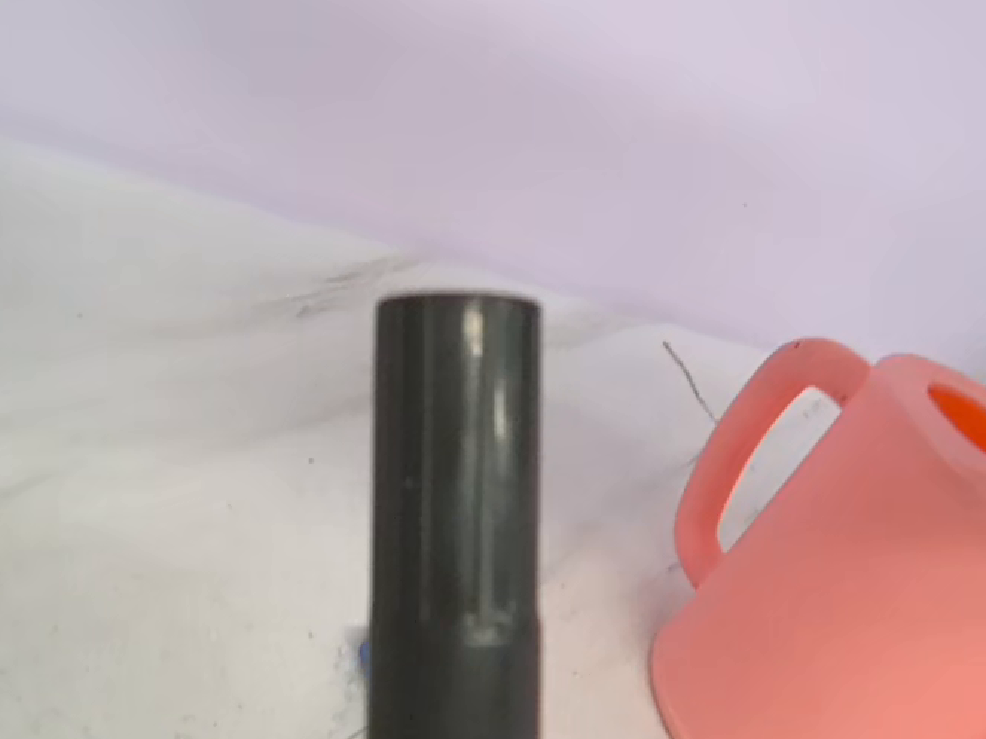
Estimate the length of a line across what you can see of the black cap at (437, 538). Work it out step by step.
True size: about 1.1 cm
Endpoints: (373, 537), (536, 540)
Size in the image = sqrt((536 - 373)^2 + (540 - 537)^2) = 163 px
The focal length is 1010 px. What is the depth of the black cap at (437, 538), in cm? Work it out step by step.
Depth = focal length * true size / size in the image = 1010 * 1.1 / 163 = 6.8 cm
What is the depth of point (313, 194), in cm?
44.4
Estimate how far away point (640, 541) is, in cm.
39.1
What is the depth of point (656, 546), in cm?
39.5
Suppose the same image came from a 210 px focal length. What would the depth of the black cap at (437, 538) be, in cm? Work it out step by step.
Depth = focal length * true size / size in the image = 210 * 1.1 / 163 = 1.4 cm
